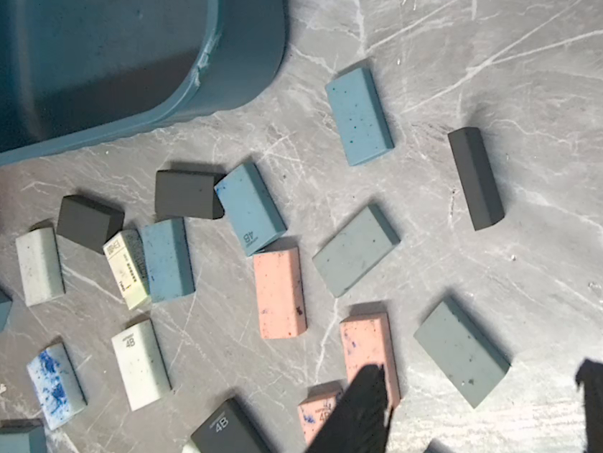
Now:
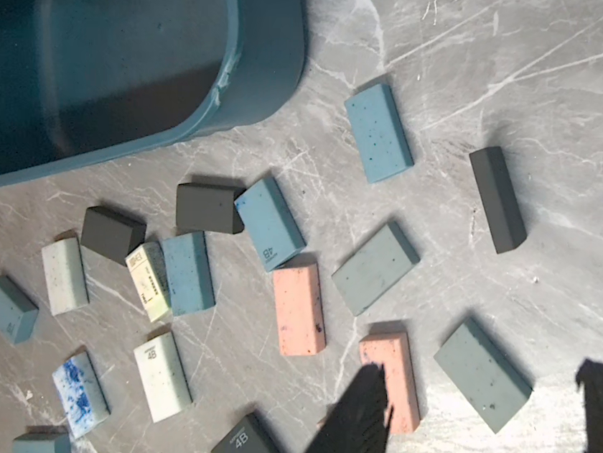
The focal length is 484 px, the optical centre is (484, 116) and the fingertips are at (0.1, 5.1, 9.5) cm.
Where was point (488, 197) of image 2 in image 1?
[467, 178]
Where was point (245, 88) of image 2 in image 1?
[224, 71]
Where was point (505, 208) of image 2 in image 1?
[483, 188]
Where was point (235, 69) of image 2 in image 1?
[215, 50]
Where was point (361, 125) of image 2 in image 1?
[342, 109]
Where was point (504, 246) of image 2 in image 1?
[482, 225]
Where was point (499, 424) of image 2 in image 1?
[478, 399]
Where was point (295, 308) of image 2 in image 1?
[276, 291]
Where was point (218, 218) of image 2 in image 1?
[198, 204]
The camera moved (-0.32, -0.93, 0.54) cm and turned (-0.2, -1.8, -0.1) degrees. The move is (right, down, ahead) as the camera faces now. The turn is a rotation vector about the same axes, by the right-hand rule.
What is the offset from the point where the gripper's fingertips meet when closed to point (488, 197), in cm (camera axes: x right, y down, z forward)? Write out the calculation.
Same point in image 1: (467, 178)
Lens distortion: small, but non-square pixels can throw off triangulation
Depth ≈ 22.1 cm
Right of the camera ≈ 0.2 cm
Down from the camera ≈ 3.5 cm
Offset = (right, down, depth) − fingertips = (0.2, 3.5, 22.1) − (0.1, 5.1, 9.5) = (0.1, -1.6, 12.6) cm
Would the fingertips close on that exact spot? no
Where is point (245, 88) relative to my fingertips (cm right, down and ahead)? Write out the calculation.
Same point in image 1: (224, 71)
Lens distortion: small
Without the rotation = (224, 71) rotated by (0.2, 1.8, 0.1) degrees = (243, 70)
Shift in y = 70 − 88 = -18 px
Pixels from centre = 70 − 116 = -46 px
Depth = (focal length × move down − pixels from centre × move ahead) / shift = (484 × (-0.93) − (-46) × 0.54) / (-18) = (-450.12 − (-24.84)) / (-18) = -425.28 / (-18) = 23.6 cm
Right of the camera ≈ -11.7 cm
Down from the camera ≈ -1.2 cm
Offset = (right, down, depth) − fingertips = (-11.7, -1.2, 23.6) − (0.1, 5.1, 9.5) = (-11.8, -6.3, 14.1) cm
Would the fingertips close on that exact spot? no
